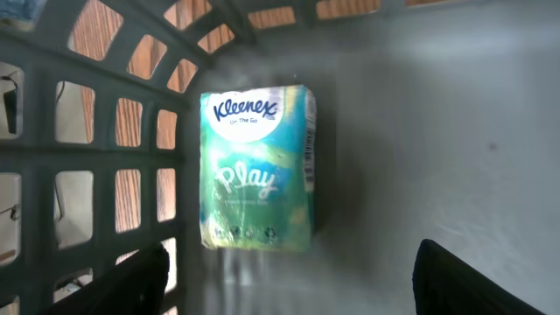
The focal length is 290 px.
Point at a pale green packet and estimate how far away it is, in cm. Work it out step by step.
Location: (257, 122)
Opposite edges: (256, 248), (258, 89)
Apparent size = sqrt((258 - 256)^2 + (248 - 89)^2) = 159 px
True size ≈ 7.1 cm
Depth = focal length * true size / apparent size = 290 * 7.1 / 159 = 12.9 cm
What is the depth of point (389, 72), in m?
0.14
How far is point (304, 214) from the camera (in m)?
0.12
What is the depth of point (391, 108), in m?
0.14
